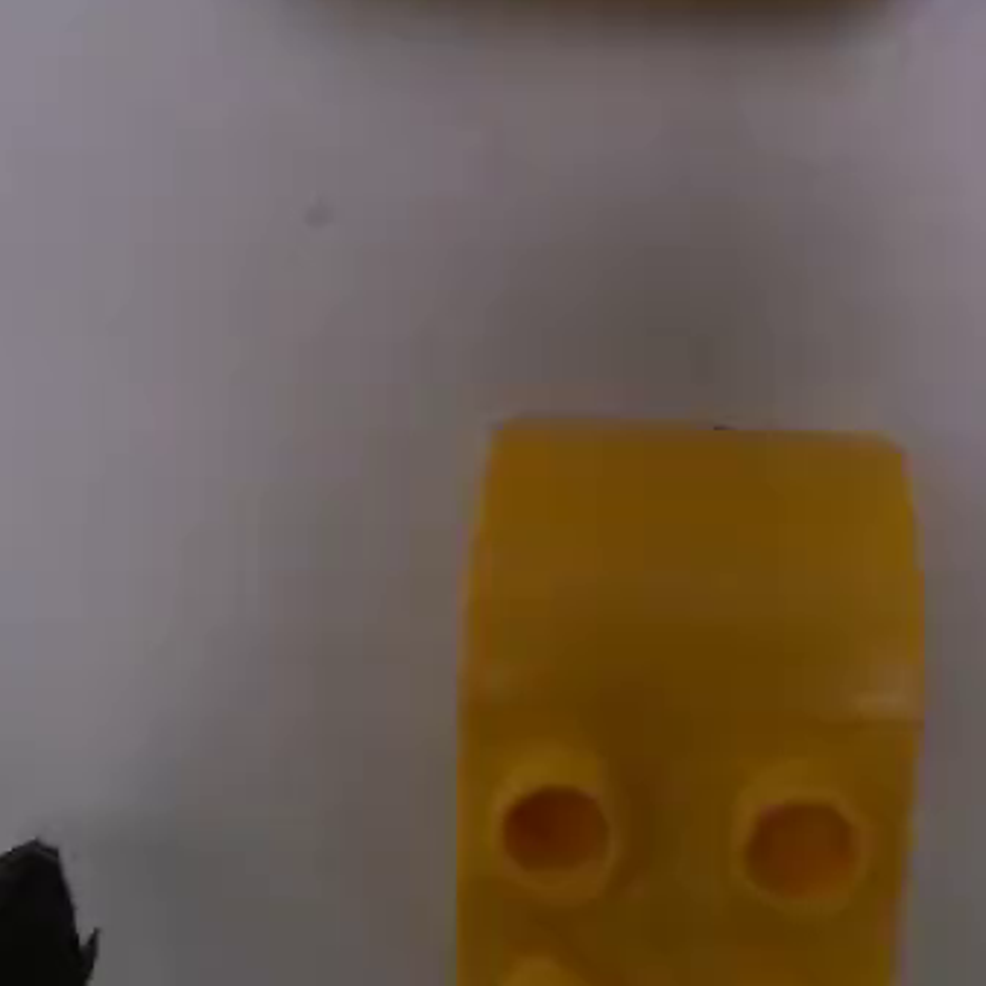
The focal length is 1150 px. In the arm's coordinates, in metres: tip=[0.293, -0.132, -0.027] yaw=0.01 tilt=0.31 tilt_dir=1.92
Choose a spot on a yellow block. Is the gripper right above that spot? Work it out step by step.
Yellow block: at (691, 785)
Where the gripper would land: (627, 902)
Error right in the image: about 0.006 m
Error up in the image: about 0.019 m
Image right, in the arm's axes = (cos(yaw), sin(yaw)) = (cos(0.01), sin(0.01)) = (1.000, 0.010)
Image up, in the arm's axes = (-sin(yaw), cos(yaw)) = (-0.010, 1.000)
Move = error right * image right + error up * image up = 0.006 * (1.000, 0.010) + 0.019 * (-0.010, 1.000) = (0.006, 0.019) m
New position = tip + move = (0.293, -0.132) + (0.006, 0.019) = (0.299, -0.113) m
Distance to move = sqrt(0.006^2 + 0.019^2) = 0.01992 m
Lined up (within 0.02 m)? 0.01992 < 0.02, so yes
